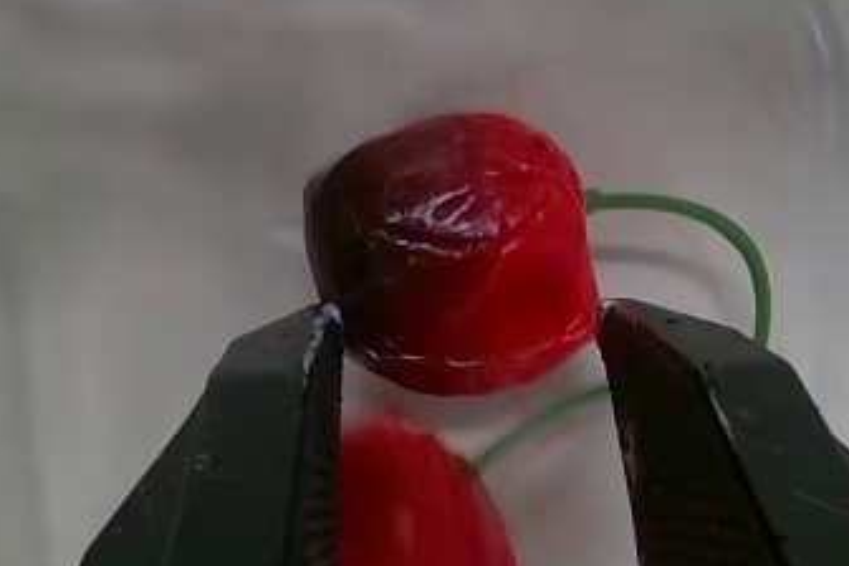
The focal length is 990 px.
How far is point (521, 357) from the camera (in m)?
0.097
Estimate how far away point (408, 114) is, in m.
0.110
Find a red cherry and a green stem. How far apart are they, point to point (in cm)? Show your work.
Red cherry: at (448, 251), depth: about 9.7 cm
Green stem: at (691, 208), depth: about 11.5 cm
Difference in the image plane: about 3.0 cm
Depth difference = 11.5 - 9.7 = 1.8 cm
Total distance = sqrt(difference in the image plane^2 + depth difference^2) = sqrt(3.0^2 + 1.8^2) = 3.5 cm
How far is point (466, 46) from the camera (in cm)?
11.0
